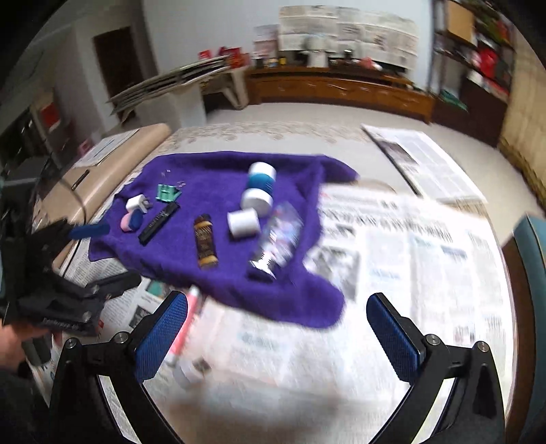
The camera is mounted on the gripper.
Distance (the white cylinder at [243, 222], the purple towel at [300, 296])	10 centimetres
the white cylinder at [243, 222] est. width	3 centimetres
